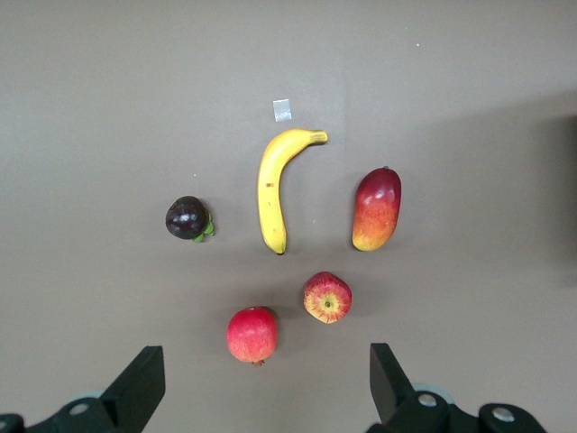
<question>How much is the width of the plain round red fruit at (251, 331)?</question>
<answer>About 2.9 inches.</answer>
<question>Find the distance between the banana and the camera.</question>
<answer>About 19.2 inches.</answer>
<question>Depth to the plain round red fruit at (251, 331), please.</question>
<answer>About 19.6 inches.</answer>
